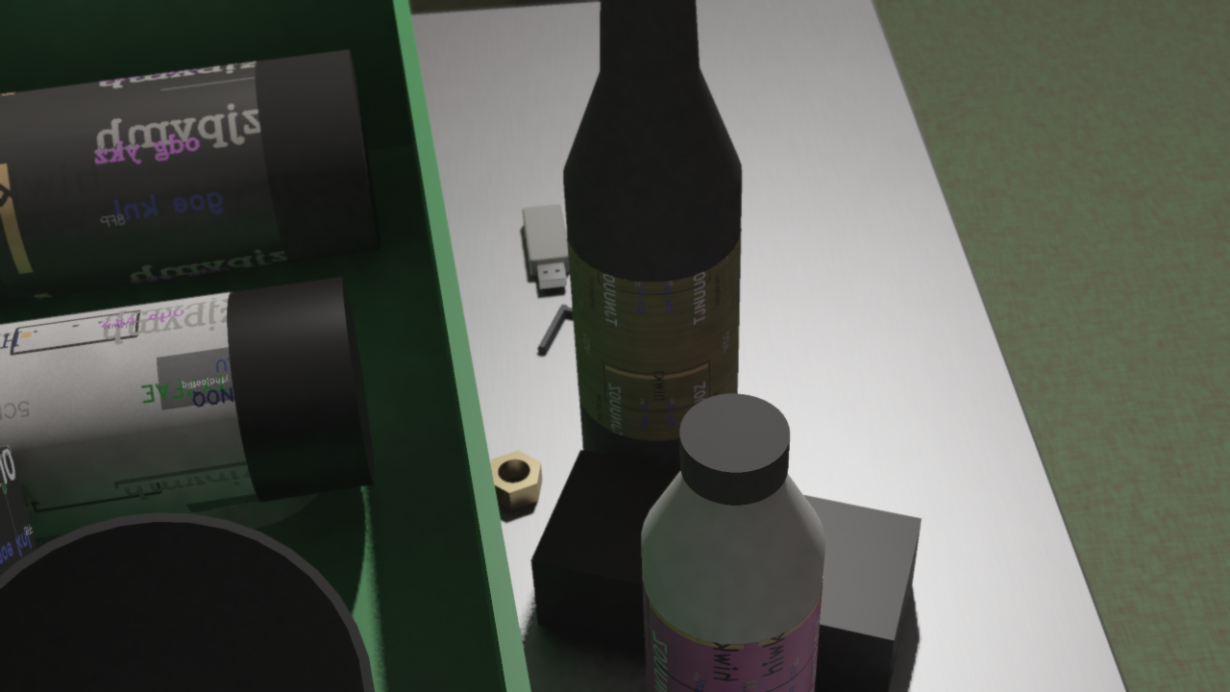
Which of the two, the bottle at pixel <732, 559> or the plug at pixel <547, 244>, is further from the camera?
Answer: The farther one is the plug.
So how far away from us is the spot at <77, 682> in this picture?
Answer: Roughly 0.489 metres.
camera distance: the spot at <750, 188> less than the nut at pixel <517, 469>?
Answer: no
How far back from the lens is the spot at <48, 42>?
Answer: The depth is 0.717 metres.
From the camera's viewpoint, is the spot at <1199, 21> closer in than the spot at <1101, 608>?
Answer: no
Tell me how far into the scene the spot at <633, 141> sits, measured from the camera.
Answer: Looks like 0.505 metres.
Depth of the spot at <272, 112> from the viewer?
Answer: Estimated at 0.665 metres.
